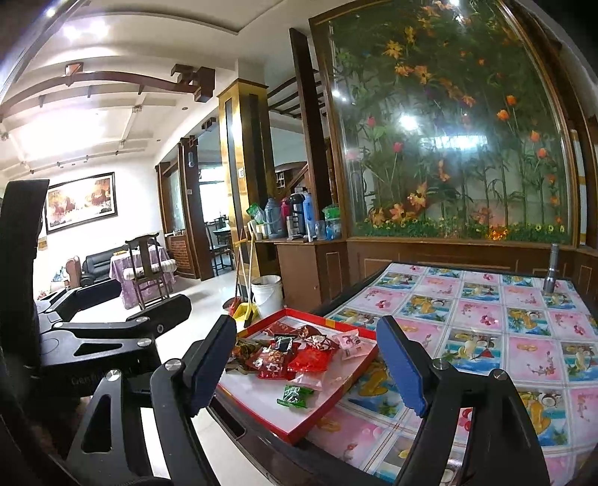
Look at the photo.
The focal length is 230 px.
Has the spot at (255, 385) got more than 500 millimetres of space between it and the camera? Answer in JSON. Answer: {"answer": false}
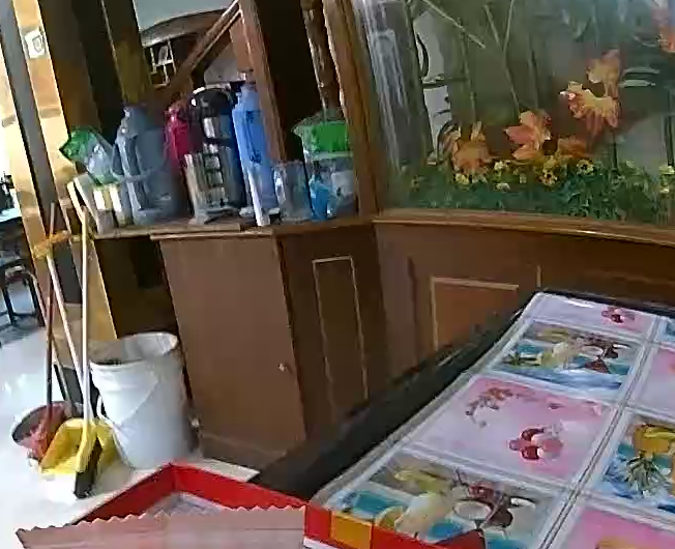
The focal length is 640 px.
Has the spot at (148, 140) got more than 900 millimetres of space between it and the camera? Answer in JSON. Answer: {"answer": true}
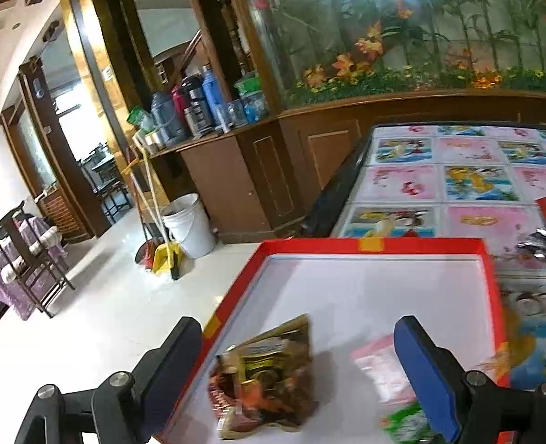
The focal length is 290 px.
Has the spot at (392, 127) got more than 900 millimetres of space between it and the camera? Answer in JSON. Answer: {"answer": false}
